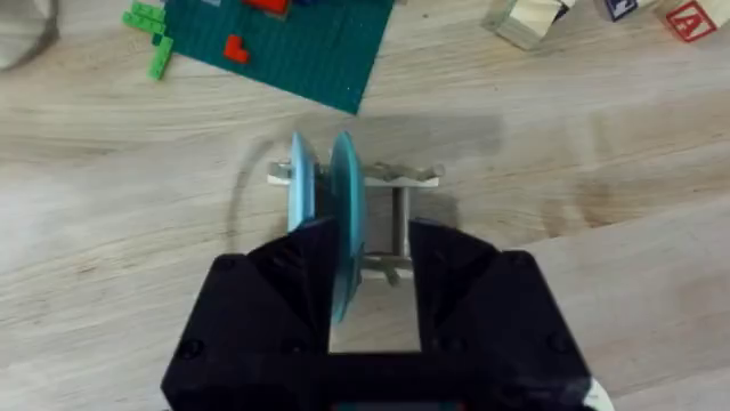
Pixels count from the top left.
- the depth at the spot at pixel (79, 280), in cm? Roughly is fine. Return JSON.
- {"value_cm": 31}
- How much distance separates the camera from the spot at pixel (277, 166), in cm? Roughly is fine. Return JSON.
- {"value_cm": 31}
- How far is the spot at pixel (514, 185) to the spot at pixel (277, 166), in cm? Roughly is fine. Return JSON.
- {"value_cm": 18}
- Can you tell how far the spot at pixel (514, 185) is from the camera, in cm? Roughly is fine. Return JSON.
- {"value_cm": 33}
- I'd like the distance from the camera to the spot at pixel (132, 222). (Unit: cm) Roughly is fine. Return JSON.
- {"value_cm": 31}
